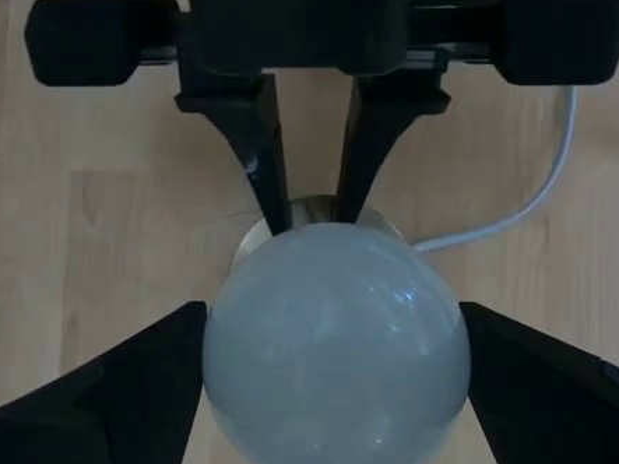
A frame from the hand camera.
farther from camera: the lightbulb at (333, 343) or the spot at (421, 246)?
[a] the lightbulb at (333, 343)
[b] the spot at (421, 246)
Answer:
[b]
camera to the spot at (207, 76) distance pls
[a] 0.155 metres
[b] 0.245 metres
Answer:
[a]
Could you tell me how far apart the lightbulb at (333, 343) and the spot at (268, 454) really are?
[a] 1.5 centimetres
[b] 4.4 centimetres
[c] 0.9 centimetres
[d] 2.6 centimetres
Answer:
[d]
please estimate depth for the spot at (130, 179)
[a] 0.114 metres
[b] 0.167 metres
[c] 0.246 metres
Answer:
[c]
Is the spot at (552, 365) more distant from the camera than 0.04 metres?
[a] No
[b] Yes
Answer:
[b]
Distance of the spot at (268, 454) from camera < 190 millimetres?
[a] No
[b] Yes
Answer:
[b]
